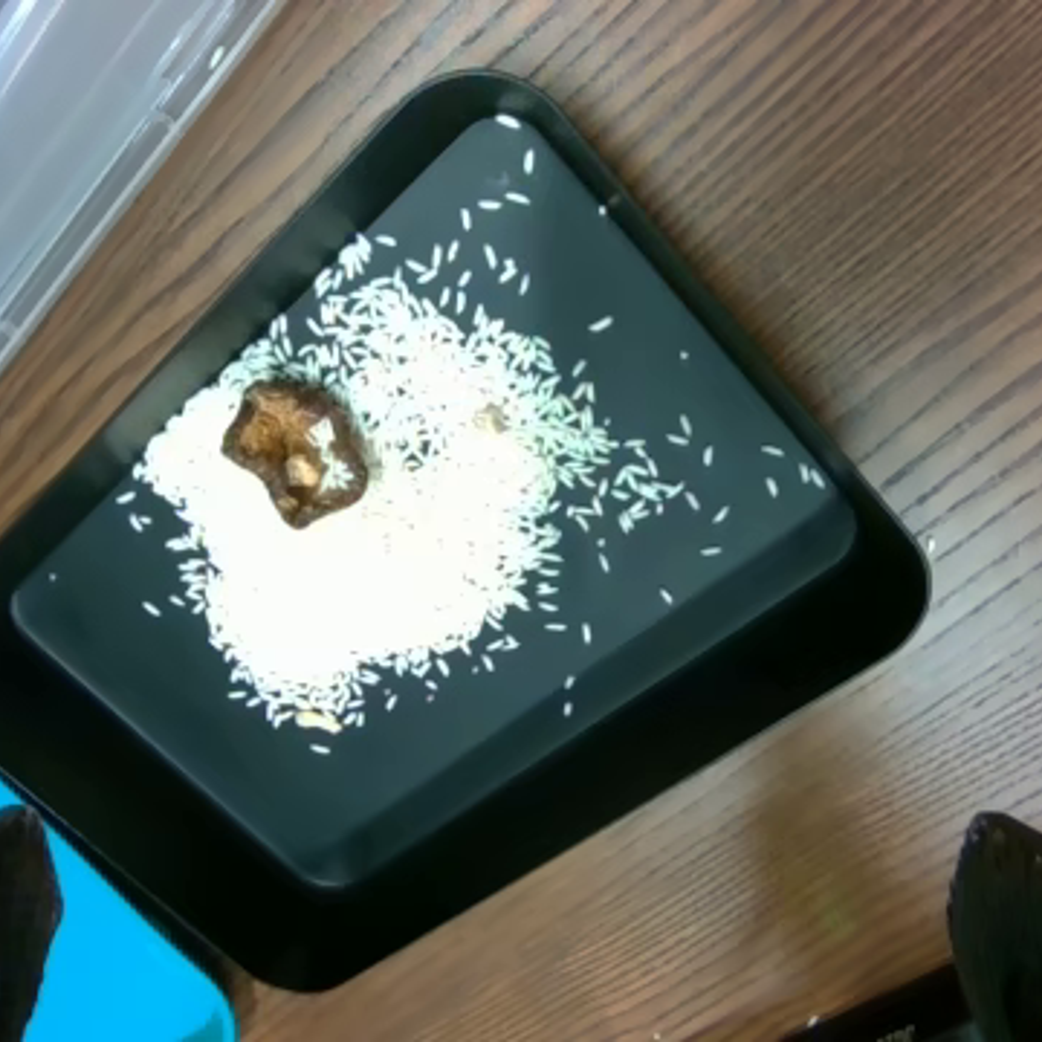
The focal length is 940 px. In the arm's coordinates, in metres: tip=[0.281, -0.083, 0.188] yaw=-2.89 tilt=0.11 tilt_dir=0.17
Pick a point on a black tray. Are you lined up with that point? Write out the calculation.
Black tray: pixel (311, 901)
Going straight down, the gripper lands at: (577, 368)
Gap right in the picture ≈ -0.094 m
Gap up in the picture ≈ -0.211 m
Picture right, in the arm's axes = (cos(yaw), sin(yaw)) = (cos(-2.89), sin(-2.89)) = (-0.969, -0.249)
Picture up, in the arm's axes = (-sin(yaw), cos(yaw)) = (0.249, -0.969)
Move = gap right × picture right + gap up × picture up = -0.094 × (-0.969, -0.249) + (-0.211) × (0.249, -0.969) = (0.039, 0.228) m
Target = tip + move = (0.281, -0.083) + (0.039, 0.228) = (0.320, 0.145) m
Distance to move = √(0.039² + 0.228²) = 0.231 m
Lined up (within 0.02 m)? 0.231 ≥ 0.02, so no
